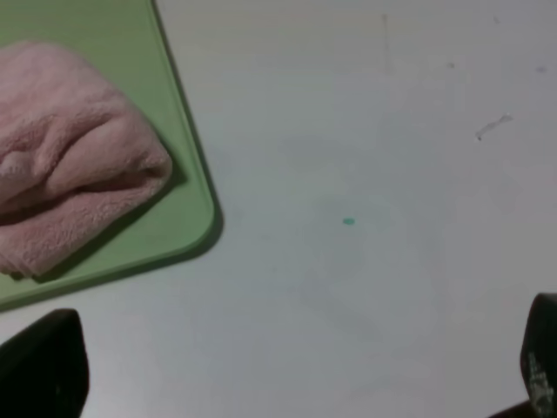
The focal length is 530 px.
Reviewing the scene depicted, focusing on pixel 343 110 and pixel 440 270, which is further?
pixel 343 110

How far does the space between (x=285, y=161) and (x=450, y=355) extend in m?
0.19

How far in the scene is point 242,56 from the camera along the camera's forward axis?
0.49m

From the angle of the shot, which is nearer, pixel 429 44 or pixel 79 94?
pixel 79 94

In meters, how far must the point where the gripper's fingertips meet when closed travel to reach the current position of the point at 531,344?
0.05

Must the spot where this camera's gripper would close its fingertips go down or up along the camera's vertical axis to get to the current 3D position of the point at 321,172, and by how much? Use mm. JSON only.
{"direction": "up", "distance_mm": 62}

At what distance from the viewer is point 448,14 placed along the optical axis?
0.52 meters

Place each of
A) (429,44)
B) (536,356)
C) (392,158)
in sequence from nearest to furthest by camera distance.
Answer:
(536,356)
(392,158)
(429,44)

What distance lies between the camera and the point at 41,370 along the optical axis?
0.09m

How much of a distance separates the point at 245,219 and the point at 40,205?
0.15 metres

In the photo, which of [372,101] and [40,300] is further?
[372,101]

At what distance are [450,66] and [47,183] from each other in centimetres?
35.0

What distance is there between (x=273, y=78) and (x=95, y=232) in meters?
0.21

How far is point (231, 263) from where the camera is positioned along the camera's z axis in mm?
378

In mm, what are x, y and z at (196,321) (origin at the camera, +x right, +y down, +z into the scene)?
(-58, 74, 356)

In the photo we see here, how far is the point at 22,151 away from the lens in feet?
1.20

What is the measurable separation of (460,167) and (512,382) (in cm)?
33.9

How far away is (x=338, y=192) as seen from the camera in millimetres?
408

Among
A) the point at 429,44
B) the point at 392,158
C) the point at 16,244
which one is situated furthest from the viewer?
the point at 429,44

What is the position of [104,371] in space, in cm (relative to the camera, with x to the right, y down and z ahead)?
(-3.3, 3.0, 10.0)

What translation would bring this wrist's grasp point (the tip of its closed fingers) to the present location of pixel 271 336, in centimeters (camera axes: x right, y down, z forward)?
(-1.1, 5.2, 22.6)

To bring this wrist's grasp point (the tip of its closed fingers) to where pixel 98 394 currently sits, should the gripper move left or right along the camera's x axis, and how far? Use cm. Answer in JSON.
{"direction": "left", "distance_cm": 3.7}

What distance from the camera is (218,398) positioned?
0.33 m

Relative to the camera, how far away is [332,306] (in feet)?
1.18

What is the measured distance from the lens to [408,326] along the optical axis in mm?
351

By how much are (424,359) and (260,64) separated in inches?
11.53

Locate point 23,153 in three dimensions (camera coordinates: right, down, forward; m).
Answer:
(-0.177, -0.040, 0.363)
